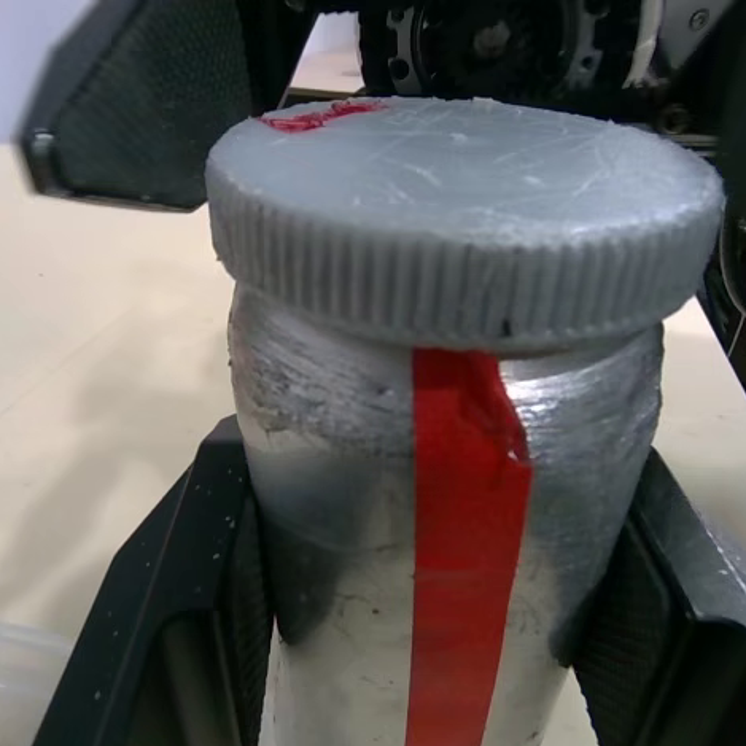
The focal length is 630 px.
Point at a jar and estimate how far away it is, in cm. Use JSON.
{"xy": [447, 524], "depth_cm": 5.8}
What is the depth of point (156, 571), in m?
0.062
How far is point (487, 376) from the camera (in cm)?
5.4
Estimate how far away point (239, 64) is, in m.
0.089
